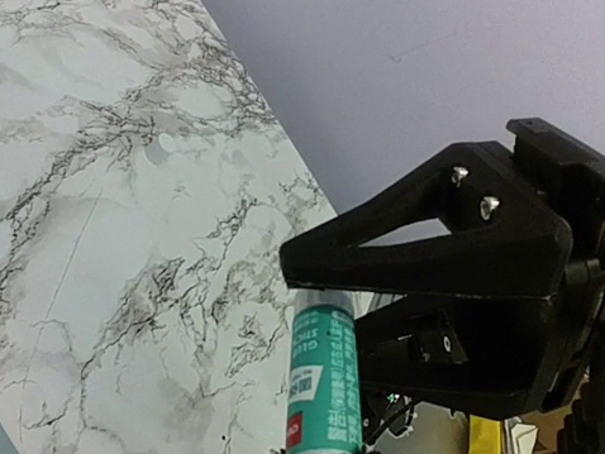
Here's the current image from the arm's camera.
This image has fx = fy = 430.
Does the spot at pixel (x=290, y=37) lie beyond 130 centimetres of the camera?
No.
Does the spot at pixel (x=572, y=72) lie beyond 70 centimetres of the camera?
No.
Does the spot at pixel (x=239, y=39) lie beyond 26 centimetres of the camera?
Yes.
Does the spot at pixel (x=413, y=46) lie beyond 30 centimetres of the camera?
Yes.
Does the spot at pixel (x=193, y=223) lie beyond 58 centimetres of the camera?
No.
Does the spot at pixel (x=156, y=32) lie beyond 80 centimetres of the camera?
No.
